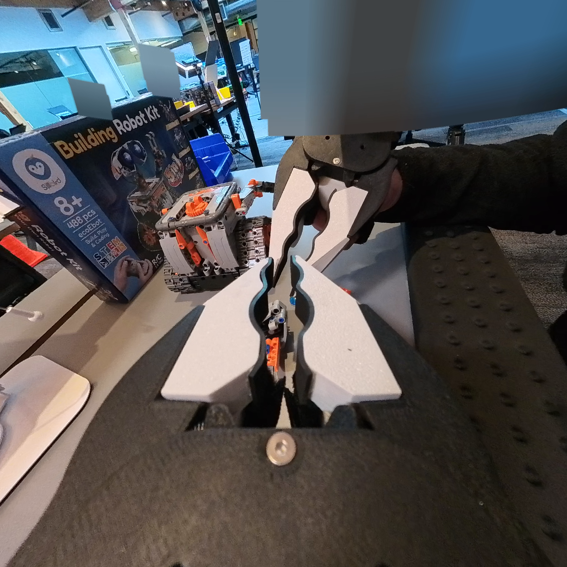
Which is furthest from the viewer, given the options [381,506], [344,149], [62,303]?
[62,303]

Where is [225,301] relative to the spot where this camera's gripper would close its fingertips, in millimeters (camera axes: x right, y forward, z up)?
(-24, -55, -23)

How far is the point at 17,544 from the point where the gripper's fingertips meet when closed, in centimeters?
30.8

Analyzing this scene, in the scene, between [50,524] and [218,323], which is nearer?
[50,524]

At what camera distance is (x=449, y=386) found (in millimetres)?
181

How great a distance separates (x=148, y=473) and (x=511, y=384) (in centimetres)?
23.2

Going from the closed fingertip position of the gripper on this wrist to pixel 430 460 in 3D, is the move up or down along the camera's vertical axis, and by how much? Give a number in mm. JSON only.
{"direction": "down", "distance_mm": 53}

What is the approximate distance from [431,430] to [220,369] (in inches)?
2.19

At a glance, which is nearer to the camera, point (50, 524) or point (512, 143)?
point (50, 524)

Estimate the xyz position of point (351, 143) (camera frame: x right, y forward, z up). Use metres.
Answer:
(0.055, 0.192, 0.113)

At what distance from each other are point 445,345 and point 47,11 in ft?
28.587

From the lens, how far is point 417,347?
219mm

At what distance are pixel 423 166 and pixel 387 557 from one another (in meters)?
0.315

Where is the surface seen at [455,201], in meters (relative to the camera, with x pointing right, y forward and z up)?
(0.202, 0.279, 0.096)

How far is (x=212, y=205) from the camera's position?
28.2cm

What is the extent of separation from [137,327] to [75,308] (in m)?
0.162

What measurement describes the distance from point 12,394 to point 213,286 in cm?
27.4

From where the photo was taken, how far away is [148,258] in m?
0.410

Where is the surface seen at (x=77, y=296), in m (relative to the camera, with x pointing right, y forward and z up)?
(-0.368, 0.426, -0.024)

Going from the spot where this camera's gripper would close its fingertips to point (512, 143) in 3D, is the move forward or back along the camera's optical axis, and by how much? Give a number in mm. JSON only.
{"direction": "forward", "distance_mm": 134}

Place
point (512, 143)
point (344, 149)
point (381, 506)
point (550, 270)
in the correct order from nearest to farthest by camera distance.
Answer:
point (381, 506), point (344, 149), point (512, 143), point (550, 270)

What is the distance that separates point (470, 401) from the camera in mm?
171

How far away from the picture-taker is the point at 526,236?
1290 millimetres

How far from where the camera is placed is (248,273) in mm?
114

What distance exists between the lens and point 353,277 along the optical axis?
31.0 cm

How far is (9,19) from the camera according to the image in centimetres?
441.9

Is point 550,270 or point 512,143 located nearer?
point 512,143
